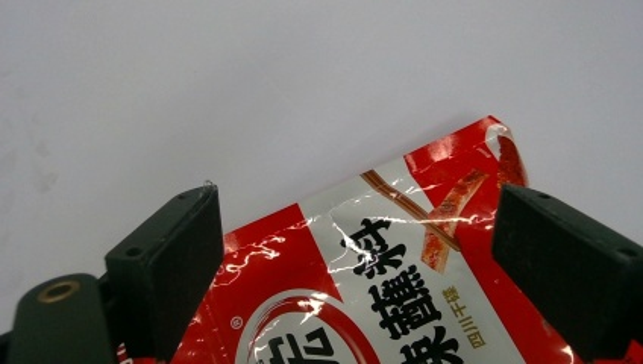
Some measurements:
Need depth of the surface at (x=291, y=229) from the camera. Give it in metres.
Somewhere near 0.162 m.
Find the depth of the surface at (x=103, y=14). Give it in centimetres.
Approximately 22.6 cm.
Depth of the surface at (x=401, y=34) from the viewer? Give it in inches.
Roughly 8.3 in from the viewpoint.
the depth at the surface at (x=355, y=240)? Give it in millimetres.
Around 159 mm.
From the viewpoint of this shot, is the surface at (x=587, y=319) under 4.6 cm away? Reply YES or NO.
NO
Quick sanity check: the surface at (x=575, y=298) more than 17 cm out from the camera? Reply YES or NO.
NO
